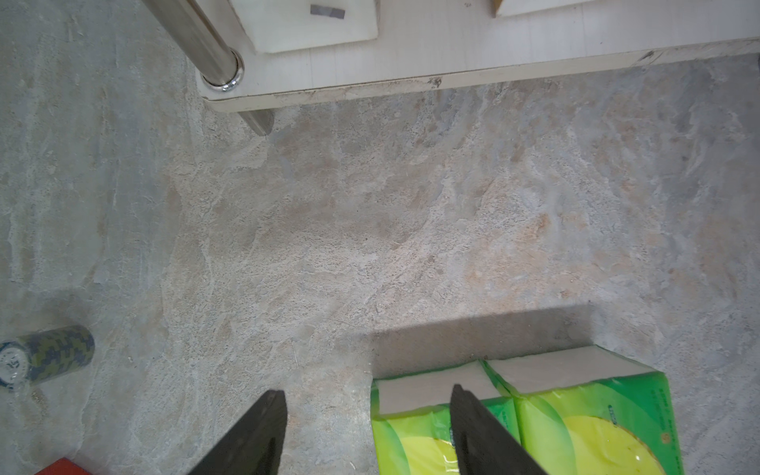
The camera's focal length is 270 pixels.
In the end effector's own frame, reaching the metal leg at (259, 119) takes a move of 9.4 centimetres to the left, 7.7 centimetres up and 18.8 centimetres forward.
The distance from the fingertips to the small taped roll is 28.8 centimetres.
